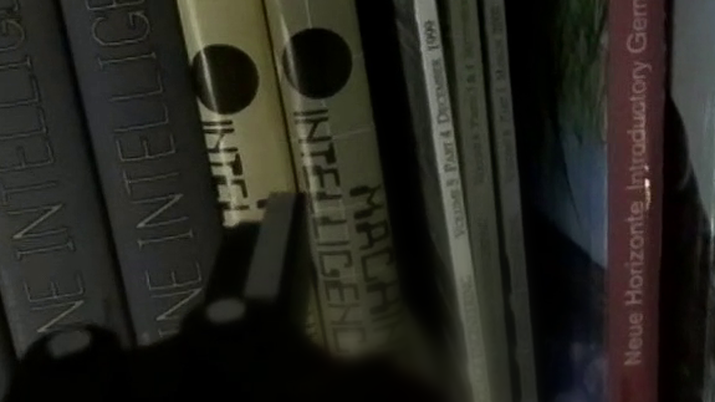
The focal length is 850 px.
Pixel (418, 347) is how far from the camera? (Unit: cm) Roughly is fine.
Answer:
Approx. 35 cm.
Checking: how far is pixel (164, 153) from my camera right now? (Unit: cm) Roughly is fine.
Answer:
Approx. 28 cm.
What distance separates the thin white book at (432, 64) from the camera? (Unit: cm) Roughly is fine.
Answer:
Approx. 22 cm.
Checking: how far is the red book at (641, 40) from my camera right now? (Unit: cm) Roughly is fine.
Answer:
Approx. 23 cm.
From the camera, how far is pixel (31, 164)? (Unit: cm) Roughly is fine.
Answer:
Approx. 28 cm.
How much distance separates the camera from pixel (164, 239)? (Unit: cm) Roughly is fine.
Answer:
Approx. 29 cm.
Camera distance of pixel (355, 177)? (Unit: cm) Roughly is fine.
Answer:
Approx. 29 cm.
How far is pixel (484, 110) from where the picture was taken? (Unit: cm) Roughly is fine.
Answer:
Approx. 27 cm.
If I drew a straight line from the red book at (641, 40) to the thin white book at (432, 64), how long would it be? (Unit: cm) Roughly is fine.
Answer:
Approx. 6 cm.
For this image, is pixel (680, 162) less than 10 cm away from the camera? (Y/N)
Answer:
N.
